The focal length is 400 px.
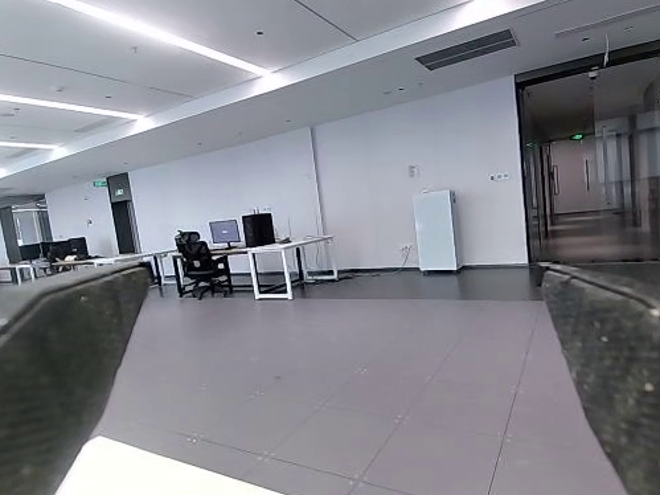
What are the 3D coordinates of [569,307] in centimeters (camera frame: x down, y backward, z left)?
(1.2, -8.1, -4.9)

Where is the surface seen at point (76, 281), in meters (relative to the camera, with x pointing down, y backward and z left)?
(0.006, -0.073, 0.045)

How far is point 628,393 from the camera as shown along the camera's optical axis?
0.06m

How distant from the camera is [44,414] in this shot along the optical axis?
0.207 ft

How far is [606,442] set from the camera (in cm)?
6.9

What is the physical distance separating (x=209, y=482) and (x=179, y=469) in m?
0.07

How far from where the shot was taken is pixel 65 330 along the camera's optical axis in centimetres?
6.9

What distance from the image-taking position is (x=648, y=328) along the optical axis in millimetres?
59

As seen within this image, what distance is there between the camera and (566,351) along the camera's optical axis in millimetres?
83

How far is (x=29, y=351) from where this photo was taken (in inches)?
2.40

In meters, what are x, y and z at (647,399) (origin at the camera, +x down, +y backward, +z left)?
(0.023, -0.059, -0.048)

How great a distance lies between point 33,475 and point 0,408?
13mm

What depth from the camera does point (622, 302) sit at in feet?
0.21

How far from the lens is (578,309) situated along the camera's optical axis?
0.254 ft

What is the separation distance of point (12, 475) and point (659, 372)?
9.3 centimetres
